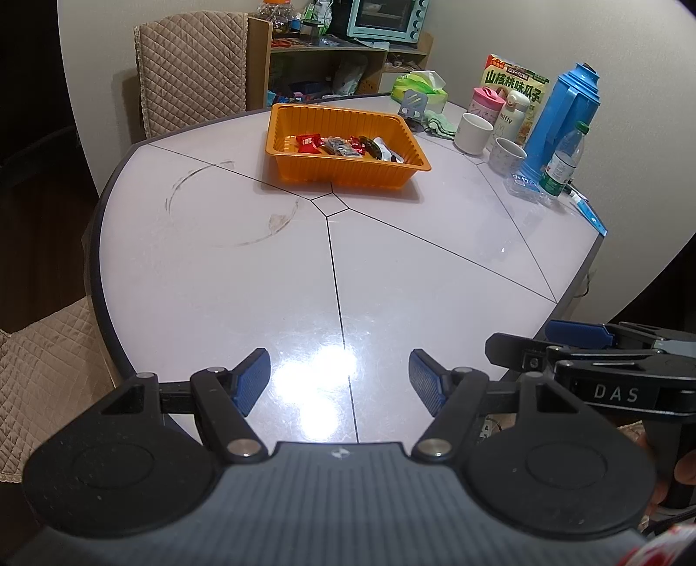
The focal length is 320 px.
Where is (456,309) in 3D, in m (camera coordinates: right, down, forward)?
(0.161, 0.048, 0.427)

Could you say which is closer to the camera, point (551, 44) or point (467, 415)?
point (467, 415)

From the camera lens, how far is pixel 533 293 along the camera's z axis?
0.47 m

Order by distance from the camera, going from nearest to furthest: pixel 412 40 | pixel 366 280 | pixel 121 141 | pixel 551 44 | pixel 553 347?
pixel 553 347 → pixel 366 280 → pixel 551 44 → pixel 121 141 → pixel 412 40

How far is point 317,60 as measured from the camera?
1428 mm

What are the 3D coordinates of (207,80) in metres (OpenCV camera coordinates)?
(-0.512, -0.747, 1.012)

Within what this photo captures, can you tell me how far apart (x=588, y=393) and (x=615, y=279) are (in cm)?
143.5

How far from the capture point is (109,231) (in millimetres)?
407

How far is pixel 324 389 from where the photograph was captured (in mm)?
333

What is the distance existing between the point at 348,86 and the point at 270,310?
4.637ft

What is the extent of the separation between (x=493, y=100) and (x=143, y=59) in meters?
1.13

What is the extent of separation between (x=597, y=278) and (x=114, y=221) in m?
1.65

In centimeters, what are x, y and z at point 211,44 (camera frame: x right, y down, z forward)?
(-47.8, -85.8, 91.1)

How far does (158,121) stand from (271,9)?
0.65 m

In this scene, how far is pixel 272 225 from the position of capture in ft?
1.53

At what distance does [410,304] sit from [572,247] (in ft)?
1.52

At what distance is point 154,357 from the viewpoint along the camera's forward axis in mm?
315

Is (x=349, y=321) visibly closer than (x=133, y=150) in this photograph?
Yes

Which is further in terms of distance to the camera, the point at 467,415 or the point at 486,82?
the point at 486,82

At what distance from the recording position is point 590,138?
90.6 cm

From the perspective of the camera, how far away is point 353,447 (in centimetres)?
6.1

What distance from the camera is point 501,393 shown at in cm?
8.3

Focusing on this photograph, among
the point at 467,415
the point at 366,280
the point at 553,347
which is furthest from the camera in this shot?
the point at 366,280
